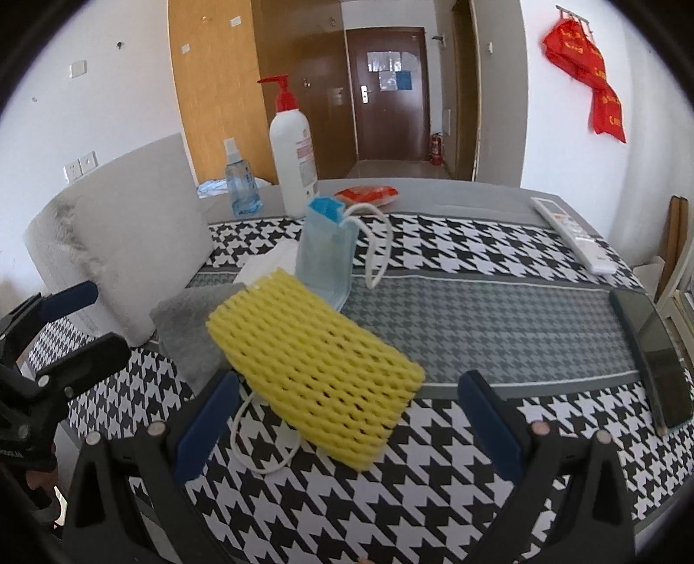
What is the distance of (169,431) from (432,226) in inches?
12.09

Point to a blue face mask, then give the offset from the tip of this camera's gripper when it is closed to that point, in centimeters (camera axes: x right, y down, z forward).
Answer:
(325, 256), offset (-1.5, -6.2, 4.2)

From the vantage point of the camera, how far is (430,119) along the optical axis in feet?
9.395

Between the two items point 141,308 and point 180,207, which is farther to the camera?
point 180,207

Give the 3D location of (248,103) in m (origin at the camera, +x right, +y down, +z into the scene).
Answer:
(-0.518, -1.003, 1.051)

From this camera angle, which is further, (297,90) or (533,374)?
(297,90)

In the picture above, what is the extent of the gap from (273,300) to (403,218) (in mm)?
225

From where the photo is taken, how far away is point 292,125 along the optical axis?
26.9cm

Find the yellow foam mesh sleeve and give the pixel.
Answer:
(315, 369)

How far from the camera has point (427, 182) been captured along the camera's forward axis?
0.417m

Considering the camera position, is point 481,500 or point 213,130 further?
point 213,130

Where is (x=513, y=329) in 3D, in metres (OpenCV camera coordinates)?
(0.125, 0.025, 0.172)

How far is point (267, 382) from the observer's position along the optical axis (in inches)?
4.64

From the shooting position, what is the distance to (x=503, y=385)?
140 mm

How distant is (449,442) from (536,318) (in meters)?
0.128

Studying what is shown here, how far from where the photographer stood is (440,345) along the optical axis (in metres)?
0.171

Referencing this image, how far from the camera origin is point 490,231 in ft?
0.913

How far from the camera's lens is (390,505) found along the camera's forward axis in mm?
99

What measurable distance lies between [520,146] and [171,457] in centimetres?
143.8
